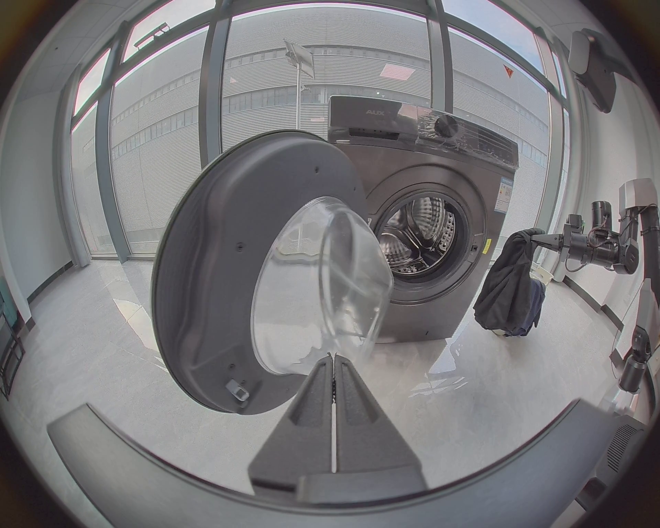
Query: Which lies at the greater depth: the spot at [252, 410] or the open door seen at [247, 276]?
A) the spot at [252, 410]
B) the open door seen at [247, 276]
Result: A
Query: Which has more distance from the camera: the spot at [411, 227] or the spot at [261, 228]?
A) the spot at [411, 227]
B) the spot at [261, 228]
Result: A
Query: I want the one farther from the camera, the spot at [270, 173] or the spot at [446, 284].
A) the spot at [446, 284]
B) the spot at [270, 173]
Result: A
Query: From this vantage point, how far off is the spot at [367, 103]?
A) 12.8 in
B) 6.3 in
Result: A
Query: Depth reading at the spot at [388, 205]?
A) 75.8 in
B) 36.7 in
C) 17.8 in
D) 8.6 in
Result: C
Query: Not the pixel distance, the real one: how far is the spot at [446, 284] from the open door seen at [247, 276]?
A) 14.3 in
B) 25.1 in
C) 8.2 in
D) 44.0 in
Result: B
